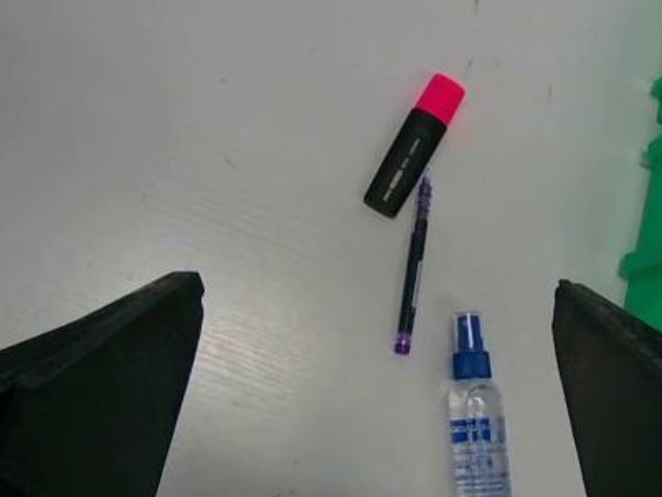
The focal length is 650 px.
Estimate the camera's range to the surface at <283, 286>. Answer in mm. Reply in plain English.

The camera sees the surface at <283, 286> at a depth of 396 mm.

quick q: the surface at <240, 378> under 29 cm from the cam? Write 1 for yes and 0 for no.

0

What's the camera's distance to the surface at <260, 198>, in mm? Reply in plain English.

The surface at <260, 198> sits 407 mm from the camera.

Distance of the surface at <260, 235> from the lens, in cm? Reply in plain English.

The z-distance from the camera to the surface at <260, 235> is 40.1 cm.

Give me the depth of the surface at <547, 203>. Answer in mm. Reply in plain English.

The surface at <547, 203> sits 434 mm from the camera.

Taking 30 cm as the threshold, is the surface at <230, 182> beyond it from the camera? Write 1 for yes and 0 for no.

1

